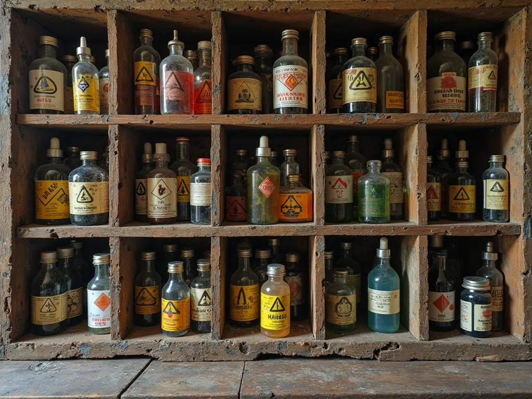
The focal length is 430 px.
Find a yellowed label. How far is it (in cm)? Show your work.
Location: (86, 93)
Edges: (85, 73), (87, 110)
Size in the image = √((87 − 85)² + (110 − 73)²) = 37 px
Physical size ≈ 5.7 cm
Depth = focal length × physical size ÷ size in the image = 430 × 5.7 ÷ 37 = 66.2 cm
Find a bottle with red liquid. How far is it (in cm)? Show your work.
Location: (176, 80)
Edges: (175, 30), (176, 113)
Size in the image = √((176 − 175)² + (113 − 30)²) = 83 px
Physical size ≈ 12.8 cm
Depth = focal length × physical size ÷ size in the image = 430 × 12.8 ÷ 83 = 66.3 cm
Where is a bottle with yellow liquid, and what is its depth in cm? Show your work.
Location: (275, 304)
Edges: (275, 263), (275, 337)
Size in the image = 337 − 263 = 74 px
Physical size ≈ 11.2 cm
Depth = focal length × physical size ÷ size in the image = 430 × 11.2 ÷ 74 = 65.1 cm
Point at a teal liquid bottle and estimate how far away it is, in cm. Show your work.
Location: (383, 293)
Edges: (382, 238), (383, 331)
Size in the image = √((383 − 382)² + (331 − 238)²) = 93 px
Physical size ≈ 14.6 cm
Depth = focal length × physical size ÷ size in the image = 430 × 14.6 ÷ 93 = 67.5 cm
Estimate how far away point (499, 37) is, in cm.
69.6
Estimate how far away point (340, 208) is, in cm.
68.2
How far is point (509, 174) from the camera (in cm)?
66.8
